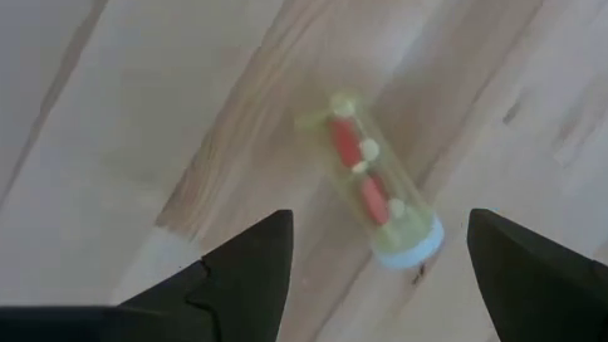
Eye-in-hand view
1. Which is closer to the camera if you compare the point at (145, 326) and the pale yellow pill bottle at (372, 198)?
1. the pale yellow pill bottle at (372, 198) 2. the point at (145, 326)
2.
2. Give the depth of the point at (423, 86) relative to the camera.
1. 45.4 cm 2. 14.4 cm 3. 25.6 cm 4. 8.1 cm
2.
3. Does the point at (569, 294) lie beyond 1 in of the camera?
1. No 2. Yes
2.
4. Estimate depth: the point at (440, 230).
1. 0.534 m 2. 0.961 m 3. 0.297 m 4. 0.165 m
4.
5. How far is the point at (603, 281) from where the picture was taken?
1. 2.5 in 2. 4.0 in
1.
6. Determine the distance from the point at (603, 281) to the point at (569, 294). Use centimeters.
0.6 cm
